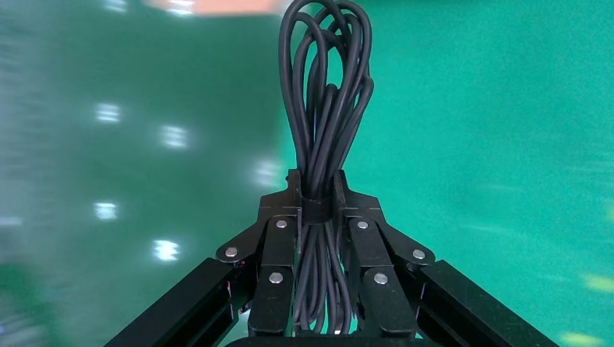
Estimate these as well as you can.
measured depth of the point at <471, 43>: 30 centimeters.
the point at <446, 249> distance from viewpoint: 34 centimeters.
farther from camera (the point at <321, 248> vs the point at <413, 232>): The point at <413, 232>.
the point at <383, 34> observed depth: 34 centimeters.
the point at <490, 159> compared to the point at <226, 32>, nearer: The point at <490, 159>.
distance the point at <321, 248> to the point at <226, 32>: 38 centimeters.
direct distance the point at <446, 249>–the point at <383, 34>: 22 centimeters.
